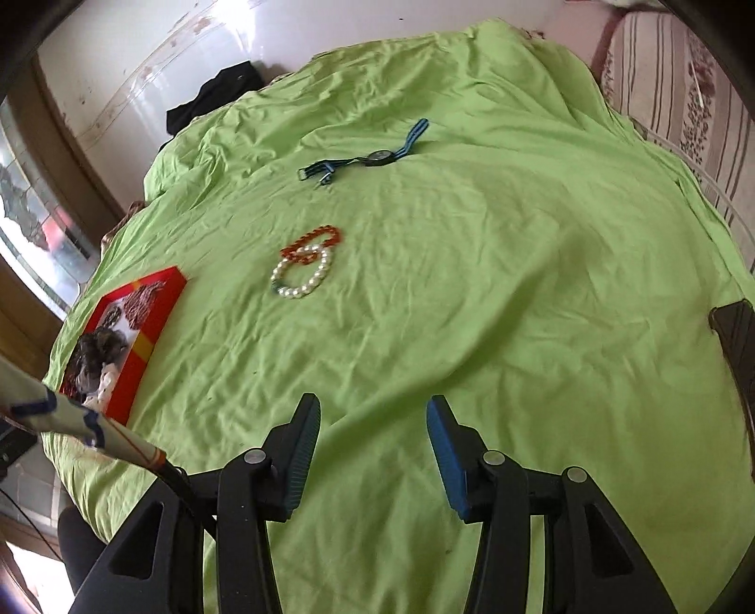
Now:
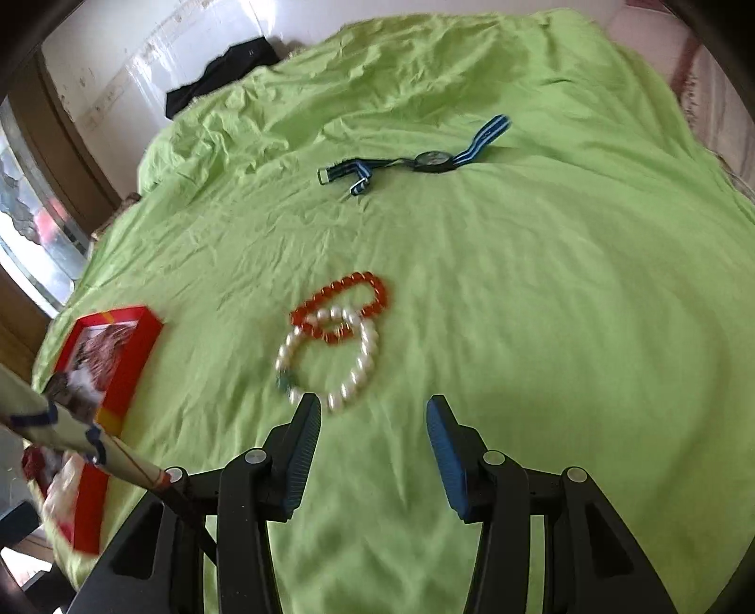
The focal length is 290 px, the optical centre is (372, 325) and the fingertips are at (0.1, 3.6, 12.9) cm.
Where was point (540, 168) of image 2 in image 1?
[455, 151]
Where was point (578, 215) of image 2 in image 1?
[470, 176]
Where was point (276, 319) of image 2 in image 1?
[272, 257]
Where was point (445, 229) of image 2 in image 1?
[379, 197]
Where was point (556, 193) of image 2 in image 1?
[459, 166]
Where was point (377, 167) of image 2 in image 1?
[339, 165]
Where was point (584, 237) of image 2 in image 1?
[470, 188]
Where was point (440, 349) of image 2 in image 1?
[366, 255]
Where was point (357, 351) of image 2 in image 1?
[320, 263]
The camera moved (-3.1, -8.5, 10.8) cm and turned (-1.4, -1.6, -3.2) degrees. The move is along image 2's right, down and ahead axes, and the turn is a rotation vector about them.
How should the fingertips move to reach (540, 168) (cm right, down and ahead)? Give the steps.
Match in image 1: (455, 151)
Lens distortion: too large to triangulate
Depth ≈ 22.0 cm
Right of the camera ≈ 16.6 cm
Down from the camera ≈ -15.5 cm
Offset = (right, down, depth) − fingertips = (16.6, -15.5, 22.0) − (0.1, 3.6, 12.9) = (16.5, -19.1, 9.1) cm
If I closed now, would that point be between the fingertips? no
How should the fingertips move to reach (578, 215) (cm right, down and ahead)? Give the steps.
Match in image 1: (470, 176)
Lens distortion: too large to triangulate
Depth ≈ 17.6 cm
Right of the camera ≈ 16.4 cm
Down from the camera ≈ -8.8 cm
Offset = (right, down, depth) − fingertips = (16.4, -8.8, 17.6) − (0.1, 3.6, 12.9) = (16.3, -12.4, 4.7) cm
If I closed now, would that point be between the fingertips? no
